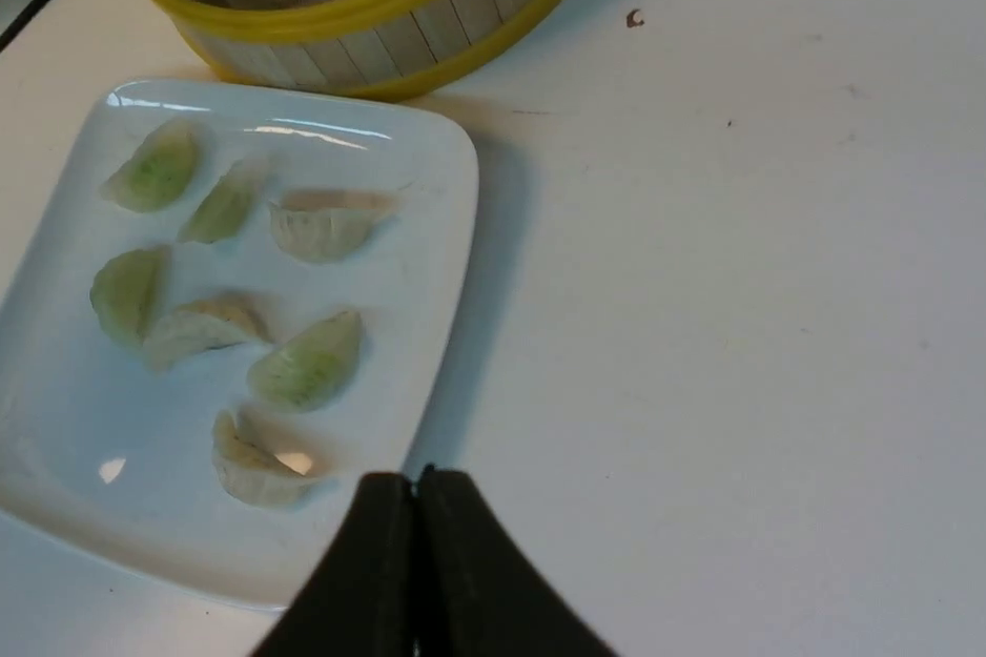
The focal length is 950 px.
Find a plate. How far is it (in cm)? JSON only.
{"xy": [79, 432], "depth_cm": 46.4}
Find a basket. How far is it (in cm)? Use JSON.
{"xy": [364, 12], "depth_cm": 42.2}
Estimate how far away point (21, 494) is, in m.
0.459
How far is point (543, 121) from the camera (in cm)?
43.9
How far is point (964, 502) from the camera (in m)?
0.326
